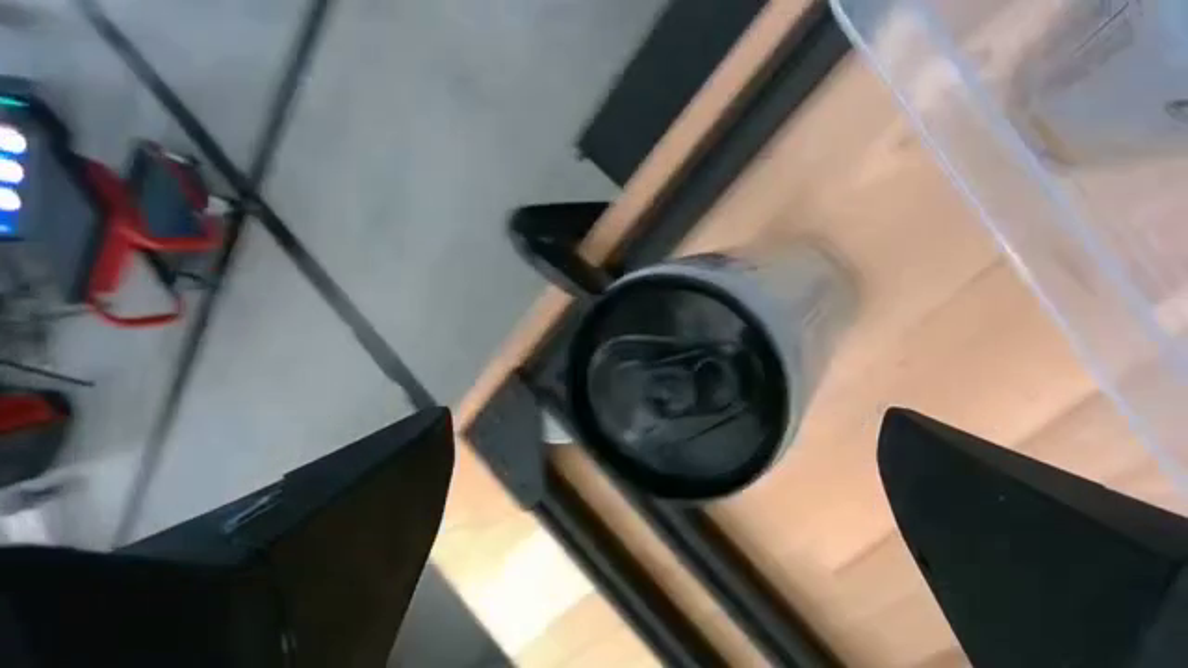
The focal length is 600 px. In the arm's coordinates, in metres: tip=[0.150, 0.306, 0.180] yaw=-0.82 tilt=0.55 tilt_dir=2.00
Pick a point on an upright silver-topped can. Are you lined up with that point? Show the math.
Upright silver-topped can: at (687, 379)
Going straight down, the gripper lands at: (712, 403)
Offset right in the picture ≈ -0.006 m
Offset up in the picture ≈ 0.005 m
Picture right, in the arm's axes = (cos(yaw), sin(yaw)) = (cos(-0.82), sin(-0.82)) = (0.682, -0.731)
Picture up, in the arm's axes = (-sin(yaw), cos(yaw)) = (0.731, 0.682)
Move = offset right × picture right + offset up × picture up = -0.006 × (0.682, -0.731) + 0.005 × (0.731, 0.682) = (0.000, 0.008) m
Goal = tip + move = (0.150, 0.306) + (0.000, 0.008) = (0.150, 0.314) m
Length of the move = √(0.000² + 0.008²) = 0.008 m
Lined up (within 0.02 m)? 0.008 < 0.02, so yes
